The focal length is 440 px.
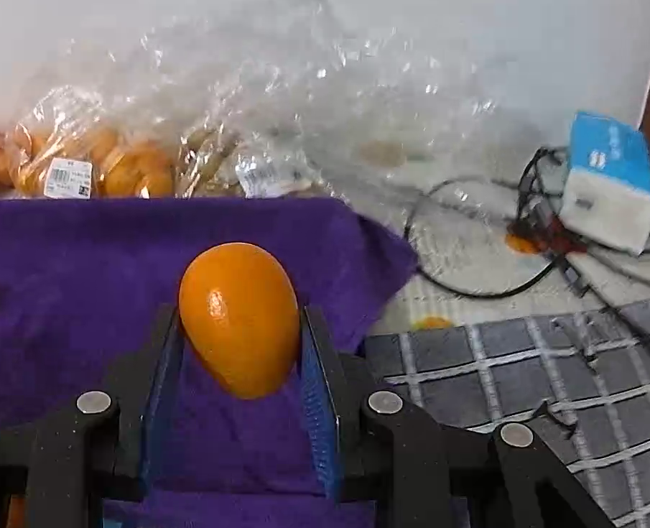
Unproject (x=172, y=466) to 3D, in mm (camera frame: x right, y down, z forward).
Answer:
(-70, 103, 194)

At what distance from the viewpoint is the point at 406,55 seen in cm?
30.7

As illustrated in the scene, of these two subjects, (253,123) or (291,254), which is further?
(253,123)

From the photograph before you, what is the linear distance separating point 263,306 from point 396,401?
4.0 cm

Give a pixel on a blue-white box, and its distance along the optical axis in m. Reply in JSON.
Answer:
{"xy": [607, 183], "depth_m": 0.302}

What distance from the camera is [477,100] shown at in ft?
1.11

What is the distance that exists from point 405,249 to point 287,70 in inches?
6.86

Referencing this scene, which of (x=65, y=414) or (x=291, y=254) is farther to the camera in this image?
(x=291, y=254)

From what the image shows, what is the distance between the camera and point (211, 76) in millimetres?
346

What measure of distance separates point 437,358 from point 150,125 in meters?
0.30

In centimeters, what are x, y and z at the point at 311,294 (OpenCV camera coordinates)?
(-0.8, 2.0, 28.1)

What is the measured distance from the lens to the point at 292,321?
0.11 metres

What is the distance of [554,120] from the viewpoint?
16.92 inches

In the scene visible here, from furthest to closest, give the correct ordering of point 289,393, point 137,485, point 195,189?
1. point 195,189
2. point 289,393
3. point 137,485

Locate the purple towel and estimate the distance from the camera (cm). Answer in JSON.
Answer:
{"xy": [87, 292], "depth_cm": 26.9}

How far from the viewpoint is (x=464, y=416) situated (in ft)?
0.74

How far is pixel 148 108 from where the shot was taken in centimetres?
35.0

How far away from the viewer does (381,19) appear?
1.168 ft

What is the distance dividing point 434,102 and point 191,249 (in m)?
0.22
